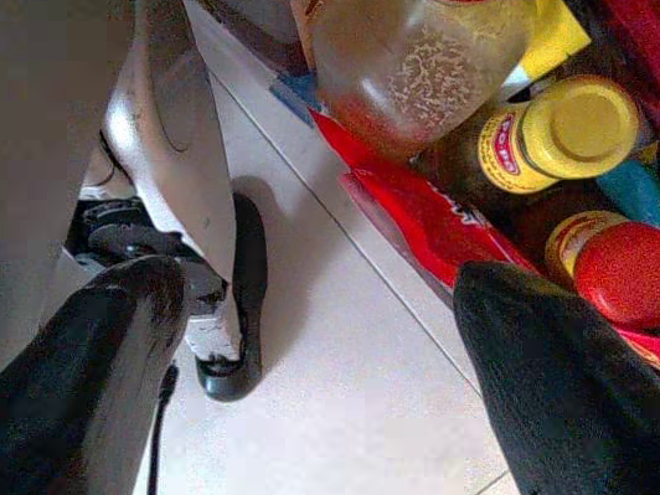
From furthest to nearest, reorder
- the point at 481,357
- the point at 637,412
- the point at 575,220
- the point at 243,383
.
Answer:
the point at 243,383, the point at 575,220, the point at 481,357, the point at 637,412

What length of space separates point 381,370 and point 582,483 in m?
0.54

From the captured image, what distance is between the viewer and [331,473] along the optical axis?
60.2 cm

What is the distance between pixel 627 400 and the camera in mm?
62

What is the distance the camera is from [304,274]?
1.958ft

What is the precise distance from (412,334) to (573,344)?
1.729ft

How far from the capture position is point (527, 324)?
0.08m

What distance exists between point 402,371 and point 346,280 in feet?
0.39

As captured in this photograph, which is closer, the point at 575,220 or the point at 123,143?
the point at 123,143

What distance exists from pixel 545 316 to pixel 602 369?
10 millimetres

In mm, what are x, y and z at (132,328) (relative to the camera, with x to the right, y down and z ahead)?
(-28, 11, 72)

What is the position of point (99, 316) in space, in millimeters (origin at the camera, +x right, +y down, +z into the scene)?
(-32, 10, 71)

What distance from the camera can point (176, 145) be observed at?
20.9cm

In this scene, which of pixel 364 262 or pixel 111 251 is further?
pixel 364 262

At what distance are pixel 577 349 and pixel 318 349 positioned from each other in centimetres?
54.2

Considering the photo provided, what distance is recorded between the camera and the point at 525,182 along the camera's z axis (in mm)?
245

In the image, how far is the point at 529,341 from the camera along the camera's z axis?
7.5 centimetres

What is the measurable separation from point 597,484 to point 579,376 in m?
0.01

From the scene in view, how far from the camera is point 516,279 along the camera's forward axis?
85mm

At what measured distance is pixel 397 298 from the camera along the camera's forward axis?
0.58 m

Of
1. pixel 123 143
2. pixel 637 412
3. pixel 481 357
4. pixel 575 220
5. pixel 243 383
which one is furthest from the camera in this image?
pixel 243 383

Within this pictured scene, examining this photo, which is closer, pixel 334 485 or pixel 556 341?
pixel 556 341

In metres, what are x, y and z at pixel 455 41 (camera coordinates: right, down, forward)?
(0.042, -0.069, 0.176)
